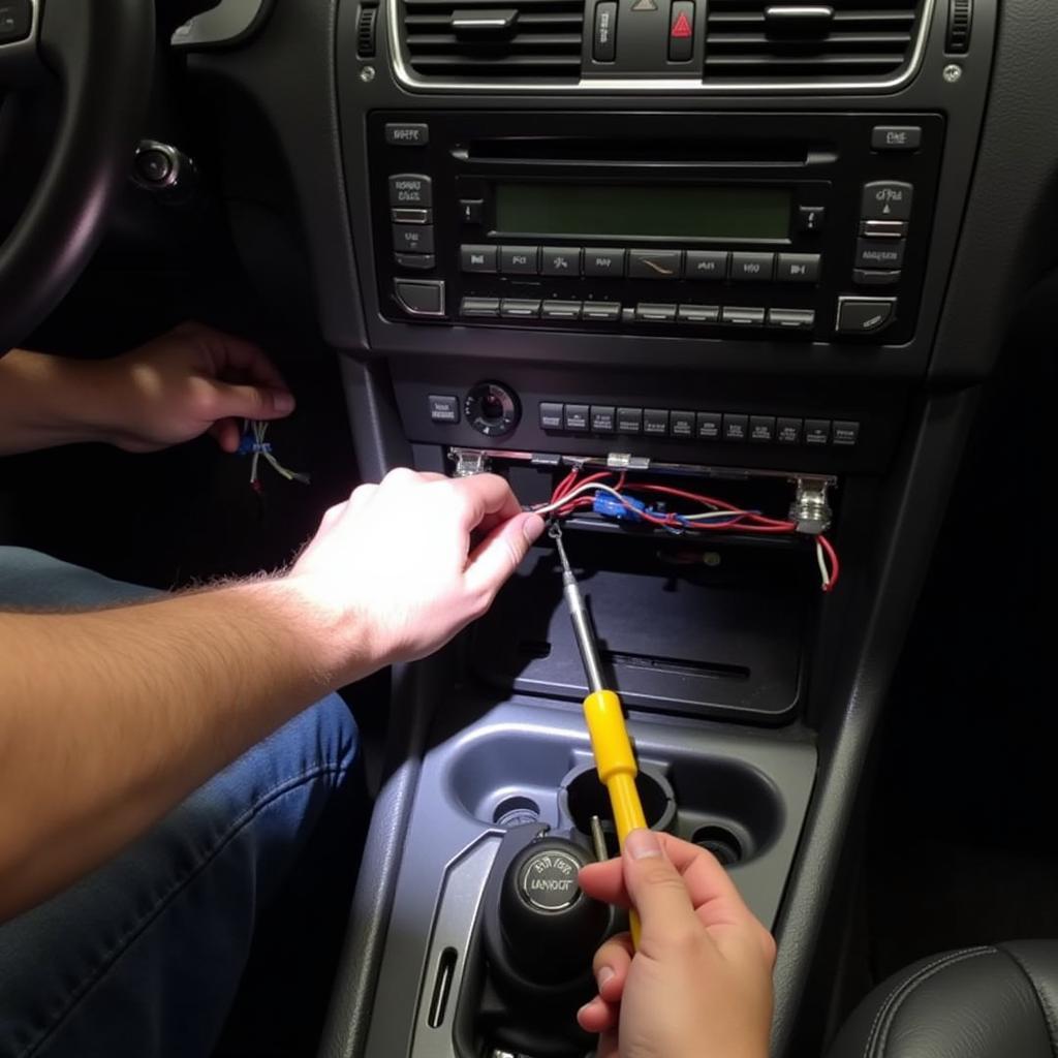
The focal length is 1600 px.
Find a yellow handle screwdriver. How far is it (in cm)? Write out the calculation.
Pixel: (602, 719)
Edges: (558, 523), (636, 944)
Size in the image = sqrt((636 - 558)^2 + (944 - 523)^2) = 428 px
Physical size ≈ 15.6 cm
Depth = focal length * physical size / size in the image = 1600 * 15.6 / 428 = 58.3 cm
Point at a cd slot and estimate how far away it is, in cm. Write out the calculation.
Pixel: (643, 152)
Edges: (452, 149), (836, 156)
Size in the image = sqrt((836 - 452)^2 + (156 - 149)^2) = 384 px
Physical size ≈ 13.5 cm
Depth = focal length * physical size / size in the image = 1600 * 13.5 / 384 = 56.2 cm
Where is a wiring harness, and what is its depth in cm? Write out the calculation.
Pixel: (673, 522)
Edges: (557, 486), (834, 549)
Size in the image = sqrt((834 - 557)^2 + (549 - 486)^2) = 284 px
Physical size ≈ 11.2 cm
Depth = focal length * physical size / size in the image = 1600 * 11.2 / 284 = 63.1 cm
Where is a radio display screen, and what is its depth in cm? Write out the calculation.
Pixel: (643, 212)
Edges: (496, 208), (788, 214)
Size in the image = sqrt((788 - 496)^2 + (214 - 208)^2) = 292 px
Physical size ≈ 10.4 cm
Depth = focal length * physical size / size in the image = 1600 * 10.4 / 292 = 57.0 cm
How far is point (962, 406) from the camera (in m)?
0.582
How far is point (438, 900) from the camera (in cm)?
60.7
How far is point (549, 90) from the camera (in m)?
0.554
